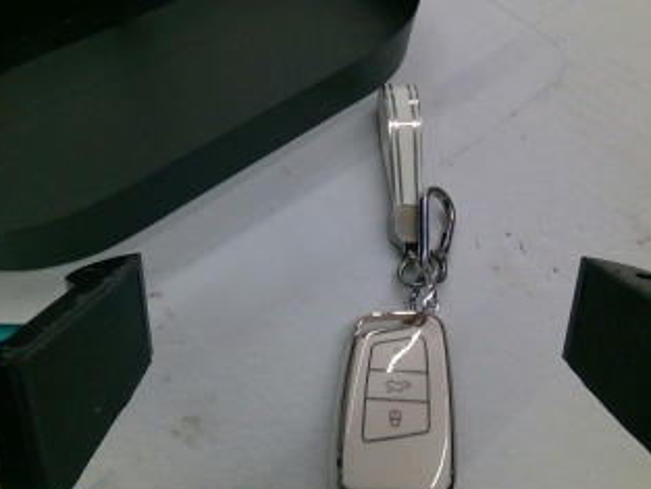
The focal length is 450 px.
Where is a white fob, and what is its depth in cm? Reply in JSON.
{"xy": [394, 435], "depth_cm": 15.2}
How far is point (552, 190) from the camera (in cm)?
22.2
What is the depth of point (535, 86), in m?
0.26
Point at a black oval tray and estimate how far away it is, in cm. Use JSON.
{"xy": [67, 111], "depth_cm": 23.4}
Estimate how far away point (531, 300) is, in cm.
19.4
